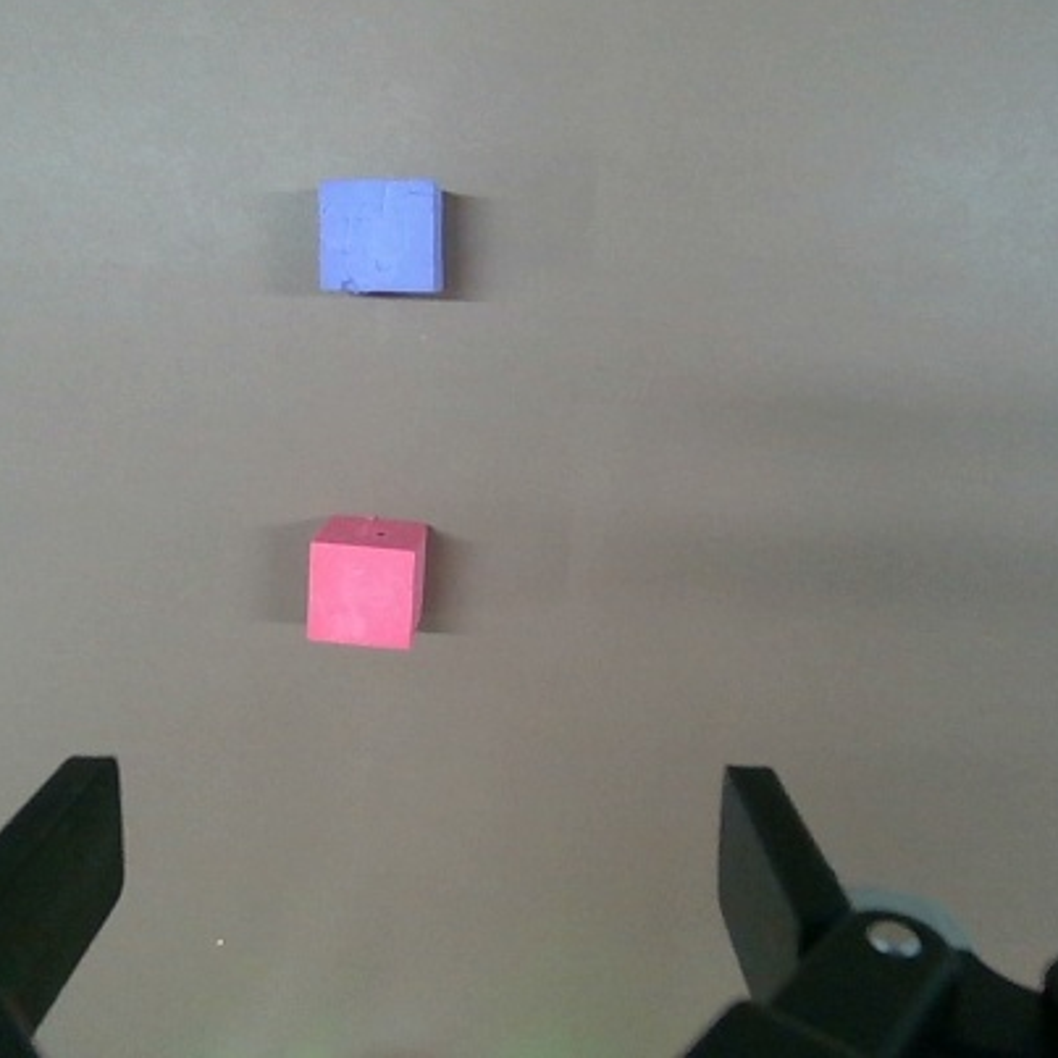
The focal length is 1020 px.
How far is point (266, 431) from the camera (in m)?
0.62
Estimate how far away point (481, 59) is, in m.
0.58
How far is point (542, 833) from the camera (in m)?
0.66
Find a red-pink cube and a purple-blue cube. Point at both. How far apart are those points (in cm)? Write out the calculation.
Red-pink cube: at (363, 557), depth ≈ 57.4 cm
Purple-blue cube: at (381, 224), depth ≈ 54.2 cm
Difference across the image ≈ 18.2 cm
Depth difference = 57.4 - 54.2 = 3.2 cm
Straight-line distance = sqrt(difference across the image^2 + depth difference^2) = sqrt(18.2^2 + 3.2^2) = 18.5 cm
